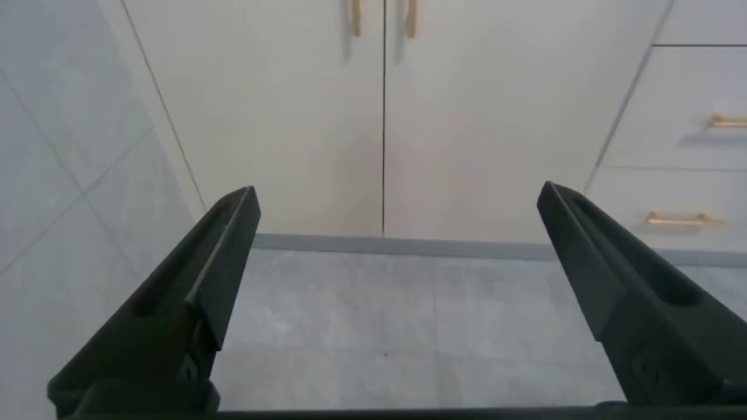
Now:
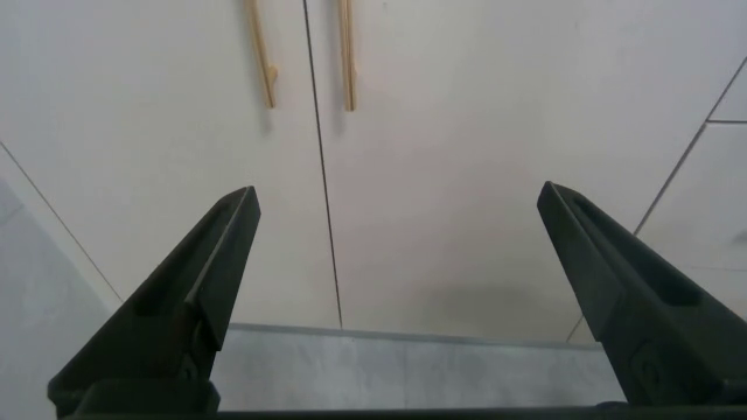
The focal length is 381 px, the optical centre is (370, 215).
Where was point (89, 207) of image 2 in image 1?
[205, 123]
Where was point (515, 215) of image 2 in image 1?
[518, 125]
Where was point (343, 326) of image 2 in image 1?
[385, 234]
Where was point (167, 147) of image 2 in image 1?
[276, 71]
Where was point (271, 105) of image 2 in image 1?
[355, 34]
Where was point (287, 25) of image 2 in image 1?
out of view
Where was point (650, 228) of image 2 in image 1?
[615, 135]
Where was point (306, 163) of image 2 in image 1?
[373, 83]
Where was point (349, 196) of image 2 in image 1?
[400, 110]
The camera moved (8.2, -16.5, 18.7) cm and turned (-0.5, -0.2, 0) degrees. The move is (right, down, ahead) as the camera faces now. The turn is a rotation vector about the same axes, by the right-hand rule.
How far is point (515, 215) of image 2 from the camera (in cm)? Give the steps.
Match in image 1: (518, 125)
Lens distortion: small
Corrected for the turn = (518, 125) rotated by (0.5, 0.2, 0) degrees = (520, 121)
Shift in y = 121 - 215 = -94 px
Pixels from centre = 121 - 215 = -94 px
Depth = (focal length * move down - pixels from centre * move ahead) / shift = (381 * (-16.5) - (-94) * 18.7) / (-94) = (-6286.5 - (-1757.8)) / (-94) = -4528.7 / (-94) = 48.2 cm
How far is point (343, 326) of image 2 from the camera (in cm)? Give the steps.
Match in image 1: (385, 234)
Lens distortion: small
Corrected for the turn = (385, 234) rotated by (0.5, 0.2, 0) degrees = (386, 231)
Shift in y = 231 - 326 = -95 px
Pixels from centre = 231 - 215 = 16 px
Depth = (focal length * move down - pixels from centre * move ahead) / shift = (381 * (-16.5) - 16 * 18.7) / (-95) = (-6286.5 - 299.2) / (-95) = -6585.7 / (-95) = 69.3 cm
